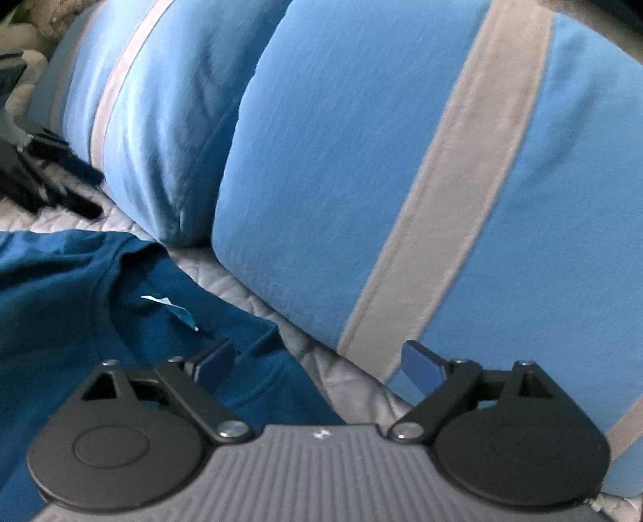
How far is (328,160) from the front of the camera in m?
0.169

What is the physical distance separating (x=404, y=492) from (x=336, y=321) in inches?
6.07

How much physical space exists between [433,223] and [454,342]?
6.8 centimetres

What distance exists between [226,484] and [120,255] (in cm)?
24.9

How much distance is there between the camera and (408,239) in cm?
15.6

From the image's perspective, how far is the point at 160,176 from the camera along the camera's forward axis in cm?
23.8

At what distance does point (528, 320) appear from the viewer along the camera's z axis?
132 mm

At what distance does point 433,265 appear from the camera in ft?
0.499

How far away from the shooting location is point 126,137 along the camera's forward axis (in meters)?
0.235

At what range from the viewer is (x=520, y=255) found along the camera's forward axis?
0.129m

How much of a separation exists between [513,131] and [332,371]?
0.196 metres

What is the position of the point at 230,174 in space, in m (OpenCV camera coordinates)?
(-0.068, -0.075, 0.216)

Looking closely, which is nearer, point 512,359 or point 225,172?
point 512,359

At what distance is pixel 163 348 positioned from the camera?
18.3cm

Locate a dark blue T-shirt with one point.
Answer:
(60, 304)

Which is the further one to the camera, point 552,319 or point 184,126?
point 184,126

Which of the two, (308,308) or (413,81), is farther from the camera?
(308,308)

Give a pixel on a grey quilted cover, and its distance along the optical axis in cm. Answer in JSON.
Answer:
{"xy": [217, 280], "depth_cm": 25.3}

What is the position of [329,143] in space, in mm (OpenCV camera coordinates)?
(6, -76, 167)
